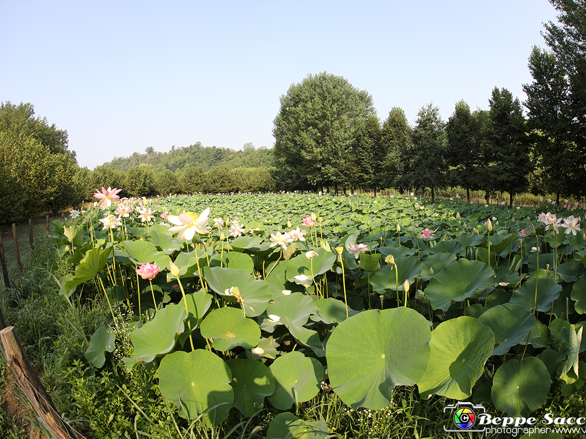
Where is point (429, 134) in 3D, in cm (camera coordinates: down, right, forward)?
(-489, 785, 1810)

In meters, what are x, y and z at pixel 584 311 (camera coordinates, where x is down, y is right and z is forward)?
(0.59, 1.87, 1.97)

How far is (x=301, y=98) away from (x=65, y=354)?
3057 centimetres

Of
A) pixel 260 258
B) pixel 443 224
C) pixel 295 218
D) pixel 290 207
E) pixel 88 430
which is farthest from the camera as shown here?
pixel 290 207

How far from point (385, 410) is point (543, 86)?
14686 millimetres

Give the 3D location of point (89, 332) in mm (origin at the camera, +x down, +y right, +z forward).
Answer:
(913, -1636, 2665)

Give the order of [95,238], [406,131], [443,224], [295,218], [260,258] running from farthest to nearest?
[406,131] → [295,218] → [443,224] → [95,238] → [260,258]

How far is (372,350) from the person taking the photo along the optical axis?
1.43 m

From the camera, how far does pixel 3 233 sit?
13716mm

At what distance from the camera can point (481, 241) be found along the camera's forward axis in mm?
2902

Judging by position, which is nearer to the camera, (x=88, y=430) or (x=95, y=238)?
(x=88, y=430)

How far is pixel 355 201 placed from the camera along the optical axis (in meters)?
11.0

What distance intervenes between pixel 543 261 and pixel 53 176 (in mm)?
21916

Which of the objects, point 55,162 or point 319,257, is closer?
point 319,257

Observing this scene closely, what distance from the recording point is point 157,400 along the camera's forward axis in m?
1.87

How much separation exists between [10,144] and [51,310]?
1756 centimetres

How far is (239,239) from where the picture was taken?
9.42 feet

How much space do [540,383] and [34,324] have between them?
4.11m

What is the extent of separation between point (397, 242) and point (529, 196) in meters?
22.4

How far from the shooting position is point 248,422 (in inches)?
58.3

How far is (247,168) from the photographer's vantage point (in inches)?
1845

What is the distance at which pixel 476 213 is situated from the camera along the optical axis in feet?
23.4

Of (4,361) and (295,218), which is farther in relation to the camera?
(295,218)
